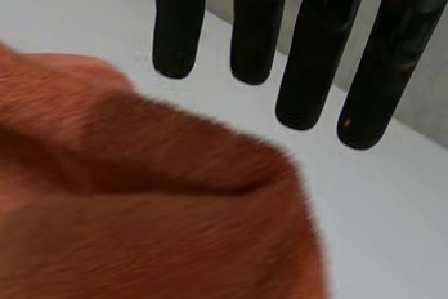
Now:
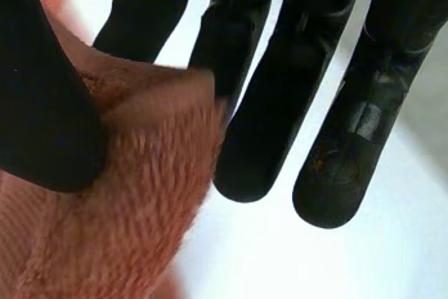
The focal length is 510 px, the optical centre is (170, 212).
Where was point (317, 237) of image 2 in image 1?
[442, 267]
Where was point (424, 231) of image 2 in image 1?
out of view
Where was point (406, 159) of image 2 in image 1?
out of view
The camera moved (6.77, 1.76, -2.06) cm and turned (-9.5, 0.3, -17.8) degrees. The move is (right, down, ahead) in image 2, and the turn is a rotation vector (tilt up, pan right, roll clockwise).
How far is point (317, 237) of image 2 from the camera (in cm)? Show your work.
Same point in image 1: (442, 267)
Lens distortion: small
Corrected for the turn = (442, 267) rotated by (9.5, -0.3, 17.8) degrees = (418, 262)
Shift in x = 418 − 317 = 101 px
Pixels from centre = 418 − 170 = 248 px
Depth = (focal length × move right − pixels from centre × move ahead) / shift = (510 × 6.77 − 248 × (-2.06)) / 101 = (3452.7 − (-510.88)) / 101 = 3963.58 / 101 = 39.2 cm
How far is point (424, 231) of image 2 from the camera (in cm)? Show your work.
Same point in image 1: out of view, so can't triangulate
Depth by eye ≈ 52.1 cm
